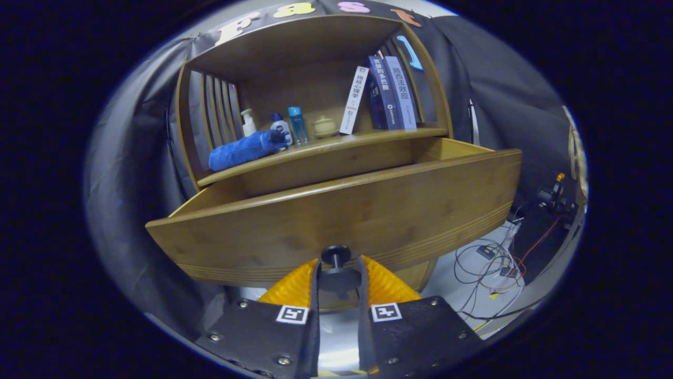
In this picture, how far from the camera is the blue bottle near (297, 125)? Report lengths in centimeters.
About 48.3cm.
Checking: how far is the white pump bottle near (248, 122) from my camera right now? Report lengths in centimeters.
The white pump bottle near (248, 122) sits about 45.5cm away.
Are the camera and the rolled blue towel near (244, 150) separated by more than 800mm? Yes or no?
no
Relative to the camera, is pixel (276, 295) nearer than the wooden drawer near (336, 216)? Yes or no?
yes
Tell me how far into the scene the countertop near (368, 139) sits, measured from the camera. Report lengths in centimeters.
Close to 27.4cm.
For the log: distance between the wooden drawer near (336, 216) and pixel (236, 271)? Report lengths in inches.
Approximately 5.9in.
